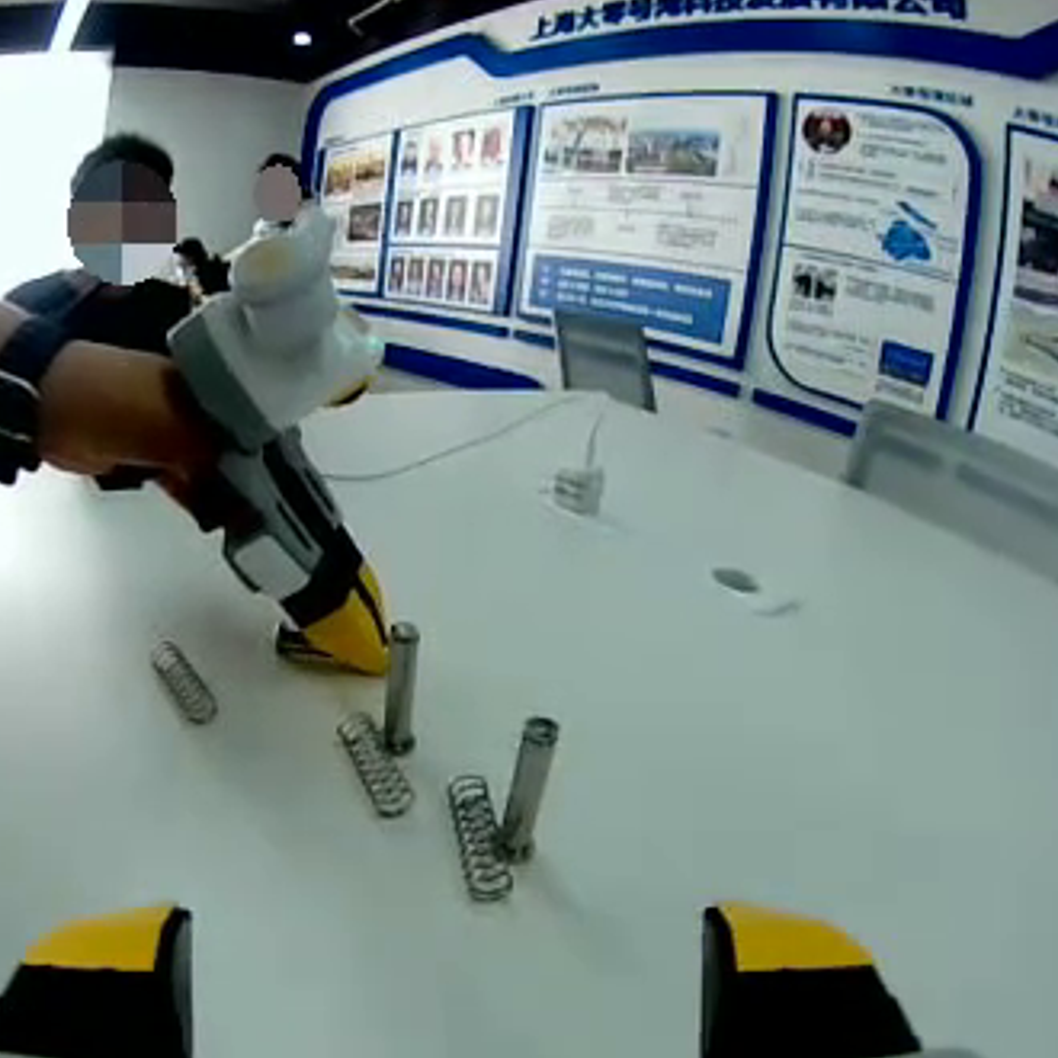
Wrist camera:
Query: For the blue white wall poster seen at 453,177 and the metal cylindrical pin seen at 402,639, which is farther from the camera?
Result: blue white wall poster
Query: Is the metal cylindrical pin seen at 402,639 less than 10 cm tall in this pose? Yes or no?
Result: yes
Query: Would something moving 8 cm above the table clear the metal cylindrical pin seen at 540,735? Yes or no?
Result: yes
